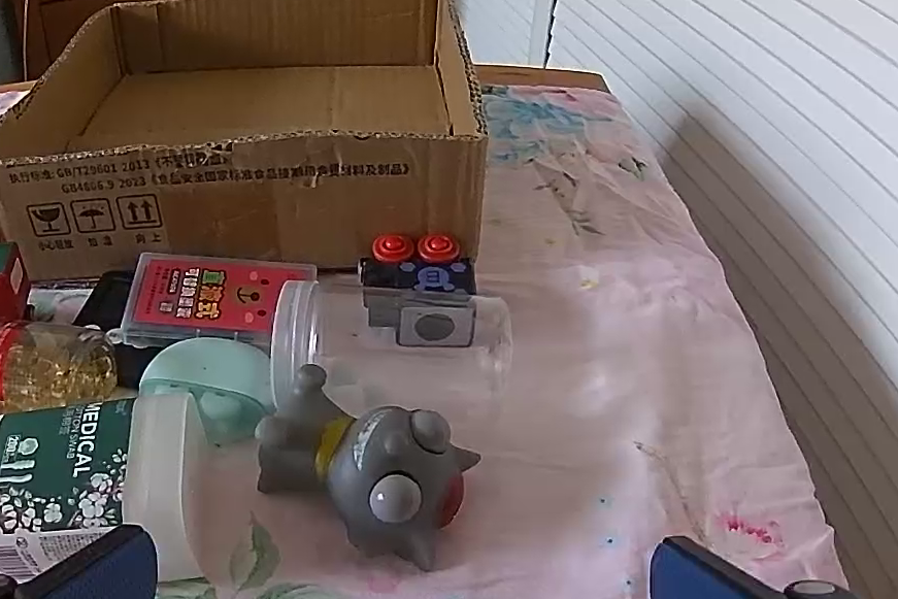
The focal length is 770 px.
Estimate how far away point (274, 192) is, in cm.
34.3
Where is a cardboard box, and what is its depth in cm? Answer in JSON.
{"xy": [366, 78], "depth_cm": 52.3}
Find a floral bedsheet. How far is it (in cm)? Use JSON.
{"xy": [640, 427], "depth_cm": 30.7}
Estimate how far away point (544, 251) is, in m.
0.399
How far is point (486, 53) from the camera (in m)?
1.225
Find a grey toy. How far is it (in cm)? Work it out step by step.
Position in the image: (389, 469)
Edges: (258, 424), (459, 507)
Size in pixels = √((459 − 258)² + (507 − 424)²) = 217 px
True size ≈ 7.5 cm
Depth = focal length × true size / size in pixels = 770 × 7.5 / 217 = 26.6 cm
